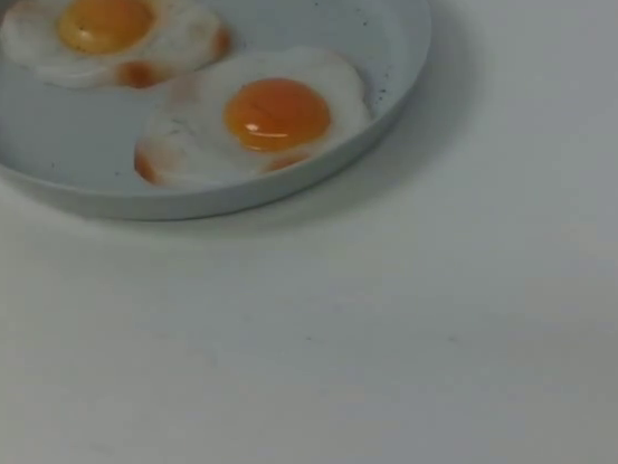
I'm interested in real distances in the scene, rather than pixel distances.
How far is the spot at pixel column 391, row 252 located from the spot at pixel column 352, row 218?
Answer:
It's about 0.020m.
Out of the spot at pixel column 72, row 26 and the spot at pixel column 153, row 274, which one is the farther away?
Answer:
The spot at pixel column 72, row 26 is more distant.
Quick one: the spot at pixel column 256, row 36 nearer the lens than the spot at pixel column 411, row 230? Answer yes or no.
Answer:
no
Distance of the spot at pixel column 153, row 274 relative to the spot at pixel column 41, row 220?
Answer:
Roughly 0.047m in a straight line.
